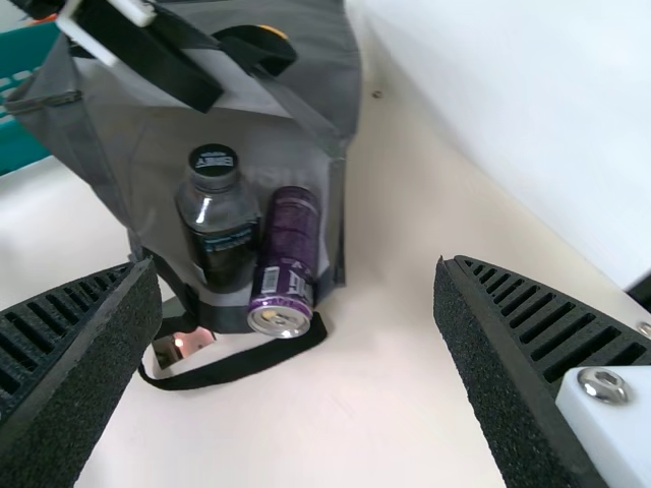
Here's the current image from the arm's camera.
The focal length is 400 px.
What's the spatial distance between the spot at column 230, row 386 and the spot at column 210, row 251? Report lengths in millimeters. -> Estimated: 133 mm.
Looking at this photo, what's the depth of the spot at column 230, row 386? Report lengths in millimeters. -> 377 mm or so.
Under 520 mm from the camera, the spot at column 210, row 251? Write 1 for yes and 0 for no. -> 1
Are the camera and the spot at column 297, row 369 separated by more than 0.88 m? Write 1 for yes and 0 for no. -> 0
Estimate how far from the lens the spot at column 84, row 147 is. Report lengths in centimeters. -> Roughly 28.3 cm.
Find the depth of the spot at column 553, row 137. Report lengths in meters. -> Depth: 0.392 m.
